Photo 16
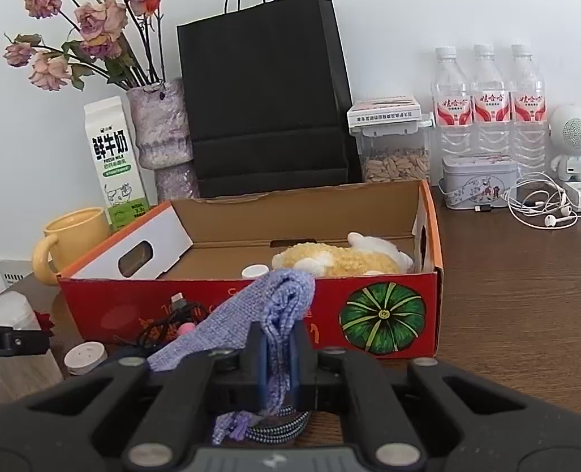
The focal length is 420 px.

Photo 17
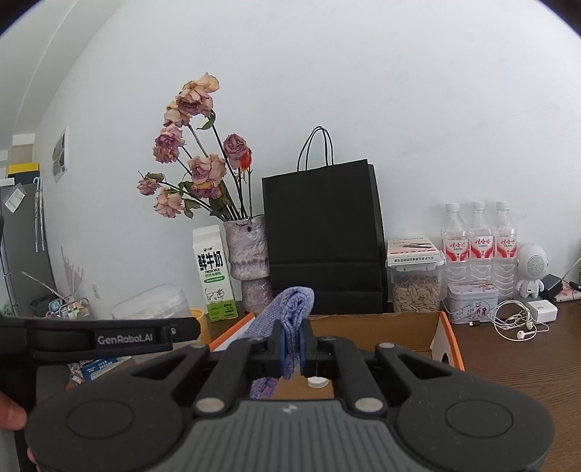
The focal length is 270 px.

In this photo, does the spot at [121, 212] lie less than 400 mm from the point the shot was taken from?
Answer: no
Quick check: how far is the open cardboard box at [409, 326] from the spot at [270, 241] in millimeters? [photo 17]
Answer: The distance is about 359 mm.
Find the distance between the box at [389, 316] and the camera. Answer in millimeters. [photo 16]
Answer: 275 mm.
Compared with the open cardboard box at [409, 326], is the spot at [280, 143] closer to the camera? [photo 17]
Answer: no
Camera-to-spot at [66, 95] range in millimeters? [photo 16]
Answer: Somewhere near 849 mm.
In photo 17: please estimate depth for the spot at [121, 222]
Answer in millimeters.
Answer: I'd say 1052 mm.
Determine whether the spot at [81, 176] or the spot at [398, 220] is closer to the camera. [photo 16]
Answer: The spot at [398, 220], by the look of it.
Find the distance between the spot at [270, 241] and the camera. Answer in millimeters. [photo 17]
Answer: It's 615 mm away.
